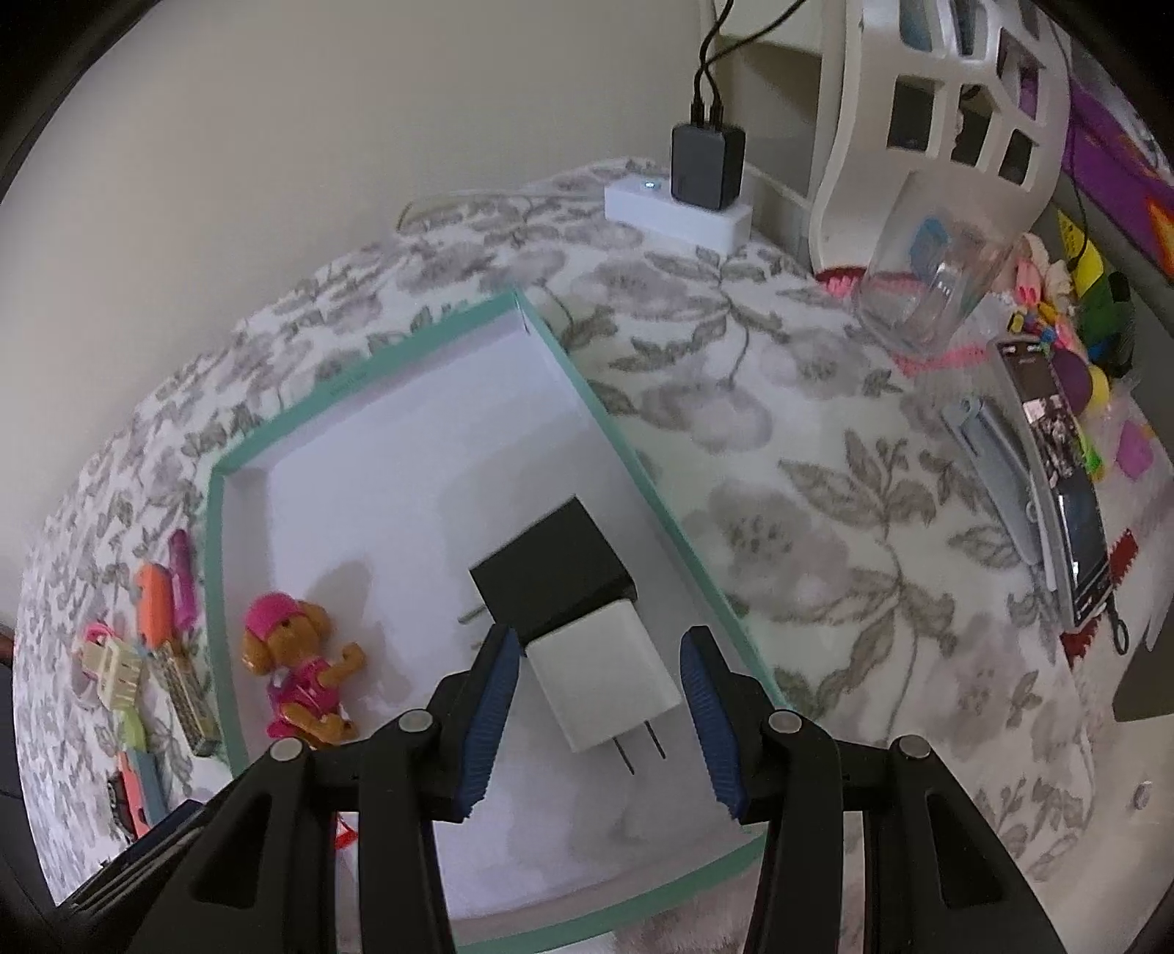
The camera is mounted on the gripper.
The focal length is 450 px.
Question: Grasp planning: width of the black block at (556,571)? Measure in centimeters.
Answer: 5.0 centimeters

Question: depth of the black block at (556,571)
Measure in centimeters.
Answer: 16.1 centimeters

